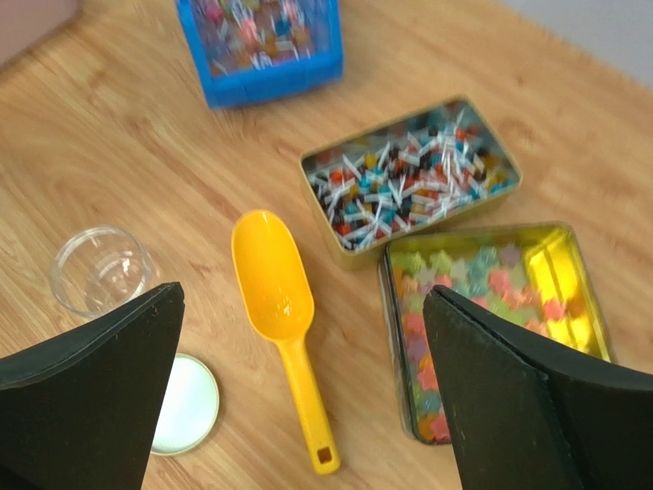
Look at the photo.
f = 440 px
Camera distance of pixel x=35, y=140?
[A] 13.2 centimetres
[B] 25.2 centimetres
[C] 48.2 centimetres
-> C
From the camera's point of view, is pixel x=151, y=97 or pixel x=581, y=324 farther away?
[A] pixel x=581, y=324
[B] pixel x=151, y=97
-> B
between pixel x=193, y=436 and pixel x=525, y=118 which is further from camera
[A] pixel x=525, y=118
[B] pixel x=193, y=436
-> A
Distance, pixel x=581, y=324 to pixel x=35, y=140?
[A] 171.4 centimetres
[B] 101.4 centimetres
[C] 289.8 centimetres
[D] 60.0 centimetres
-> D
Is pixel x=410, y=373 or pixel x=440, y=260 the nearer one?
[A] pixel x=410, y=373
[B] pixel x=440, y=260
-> A
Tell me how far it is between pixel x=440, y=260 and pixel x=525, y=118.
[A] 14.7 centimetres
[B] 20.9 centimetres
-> B
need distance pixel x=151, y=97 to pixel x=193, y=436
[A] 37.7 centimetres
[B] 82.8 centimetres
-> A
